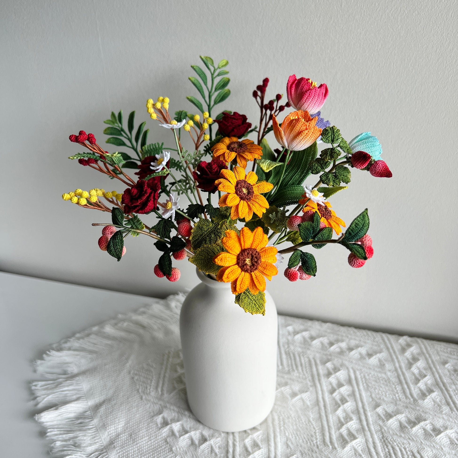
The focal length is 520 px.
Input: Taking depth into account, what's the distance between the orange crochet daisy seen at column 246, row 260 and the dark red crochet rose seen at column 233, row 125? Use a full sentence.
Output: From the orange crochet daisy seen at column 246, row 260 to the dark red crochet rose seen at column 233, row 125 it is 14.5cm.
Input: Determine the distance from the crochet flower bouquet seen at column 231, row 184 to the pink crochet tulip seen at column 306, row 94. Use a full sentence.
Output: Measured in 3D, the distance from the crochet flower bouquet seen at column 231, row 184 to the pink crochet tulip seen at column 306, row 94 is 10.1cm.
Input: Measure the straight-line distance from the white ceramic vase seen at column 227, row 356 to the surface at column 399, row 347. Use a full sentence.
Output: Taking depth into account, the white ceramic vase seen at column 227, row 356 and the surface at column 399, row 347 are 27.3cm apart.
